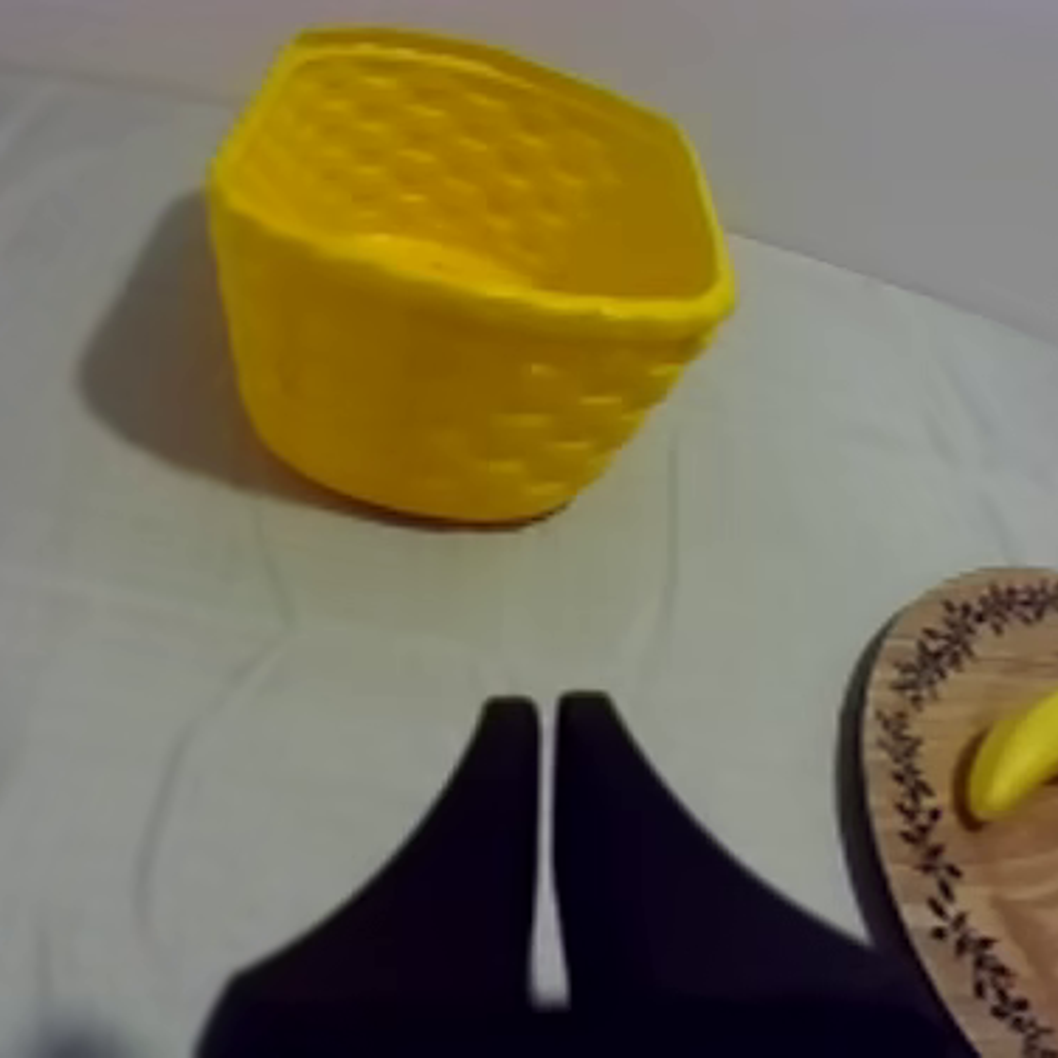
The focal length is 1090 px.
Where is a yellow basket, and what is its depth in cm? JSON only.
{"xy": [468, 237], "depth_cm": 53.6}
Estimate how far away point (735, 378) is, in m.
0.573
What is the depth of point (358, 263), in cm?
31.7
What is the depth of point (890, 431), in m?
0.580
